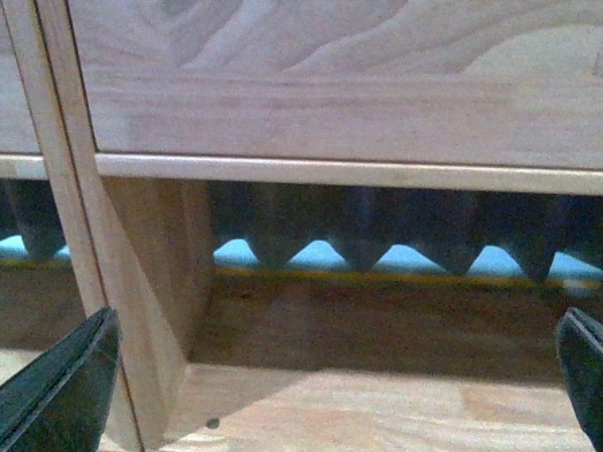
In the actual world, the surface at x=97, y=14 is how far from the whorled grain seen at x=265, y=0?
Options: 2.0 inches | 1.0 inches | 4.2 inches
4.2 inches
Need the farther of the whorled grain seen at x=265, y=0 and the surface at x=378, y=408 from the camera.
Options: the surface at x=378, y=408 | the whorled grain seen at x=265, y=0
the surface at x=378, y=408
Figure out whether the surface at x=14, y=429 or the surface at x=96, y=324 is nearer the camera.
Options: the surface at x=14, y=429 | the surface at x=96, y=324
the surface at x=14, y=429
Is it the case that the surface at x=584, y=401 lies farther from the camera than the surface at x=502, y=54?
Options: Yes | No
No
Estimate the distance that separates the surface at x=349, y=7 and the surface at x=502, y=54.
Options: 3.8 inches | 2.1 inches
3.8 inches
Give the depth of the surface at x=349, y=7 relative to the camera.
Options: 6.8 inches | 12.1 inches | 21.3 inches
12.1 inches
